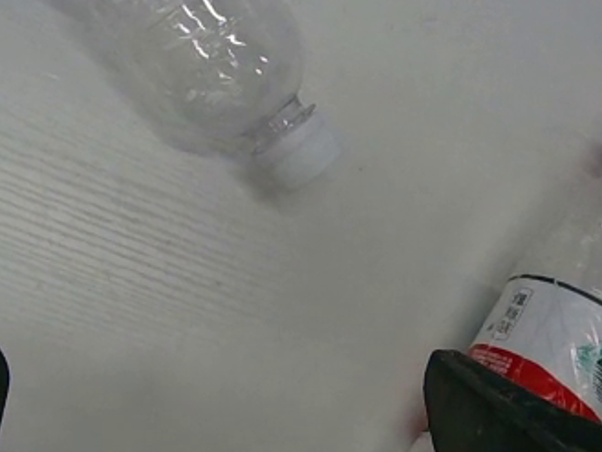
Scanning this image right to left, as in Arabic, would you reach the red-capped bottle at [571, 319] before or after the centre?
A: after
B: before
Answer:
B: before
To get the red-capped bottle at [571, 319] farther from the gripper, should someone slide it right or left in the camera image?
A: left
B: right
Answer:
B: right
